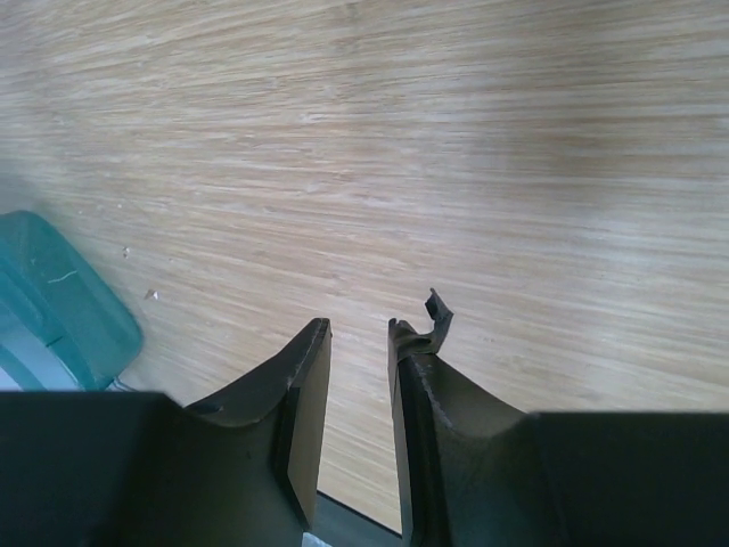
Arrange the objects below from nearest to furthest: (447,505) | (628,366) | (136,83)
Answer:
1. (447,505)
2. (628,366)
3. (136,83)

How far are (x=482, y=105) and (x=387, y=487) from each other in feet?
1.032

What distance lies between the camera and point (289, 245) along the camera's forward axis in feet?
0.866

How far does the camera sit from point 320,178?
22.2 cm

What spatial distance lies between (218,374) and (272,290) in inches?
7.01

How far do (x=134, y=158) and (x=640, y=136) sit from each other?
298mm

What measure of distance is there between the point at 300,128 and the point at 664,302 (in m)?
0.170

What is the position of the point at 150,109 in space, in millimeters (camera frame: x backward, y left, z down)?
(-266, 130, -98)

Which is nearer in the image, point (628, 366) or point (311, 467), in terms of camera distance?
point (311, 467)

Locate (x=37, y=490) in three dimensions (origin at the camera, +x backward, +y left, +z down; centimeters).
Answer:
(-3.0, 2.2, 1.5)

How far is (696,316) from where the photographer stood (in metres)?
0.159

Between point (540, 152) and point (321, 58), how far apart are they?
0.317 ft

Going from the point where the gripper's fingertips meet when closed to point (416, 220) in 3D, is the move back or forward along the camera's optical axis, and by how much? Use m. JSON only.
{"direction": "forward", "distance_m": 0.055}

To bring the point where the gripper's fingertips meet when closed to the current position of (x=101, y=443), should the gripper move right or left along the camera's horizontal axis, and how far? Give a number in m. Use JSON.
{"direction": "left", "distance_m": 0.016}

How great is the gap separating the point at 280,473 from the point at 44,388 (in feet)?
2.555

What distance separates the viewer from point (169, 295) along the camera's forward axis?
0.395 m

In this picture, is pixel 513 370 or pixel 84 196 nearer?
pixel 513 370

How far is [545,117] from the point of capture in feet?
0.495

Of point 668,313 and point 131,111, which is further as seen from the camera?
point 131,111

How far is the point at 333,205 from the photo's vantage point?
22.8 cm

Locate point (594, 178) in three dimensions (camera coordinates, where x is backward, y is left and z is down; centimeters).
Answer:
(-15.3, -7.9, -3.3)

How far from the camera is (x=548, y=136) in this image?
0.154 m

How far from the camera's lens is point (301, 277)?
275 mm

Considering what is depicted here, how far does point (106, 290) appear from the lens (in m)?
0.460

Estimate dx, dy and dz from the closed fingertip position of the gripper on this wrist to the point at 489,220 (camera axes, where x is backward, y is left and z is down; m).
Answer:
(-0.034, -0.053, -0.040)

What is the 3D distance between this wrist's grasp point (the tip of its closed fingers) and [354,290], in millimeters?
104

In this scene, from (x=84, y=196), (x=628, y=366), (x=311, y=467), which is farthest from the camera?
(x=84, y=196)
